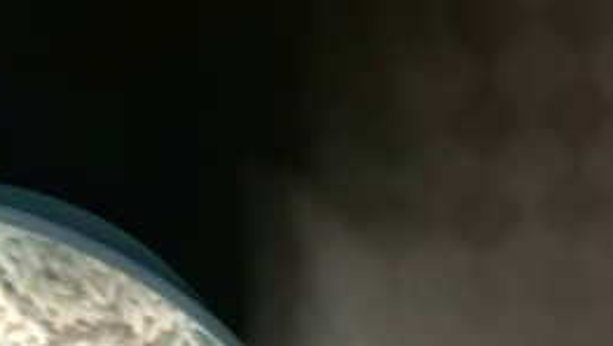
Estimate the camera's range to the surface at 305,5.
Answer: about 12.6 centimetres
Of the two, the surface at 438,272 and the surface at 66,45, which one is farther back?
Answer: the surface at 438,272
what depth is the surface at 183,174 at
Answer: about 12.9 centimetres
At what distance from the camera does the surface at 595,99 appear?
Answer: about 13.9 centimetres
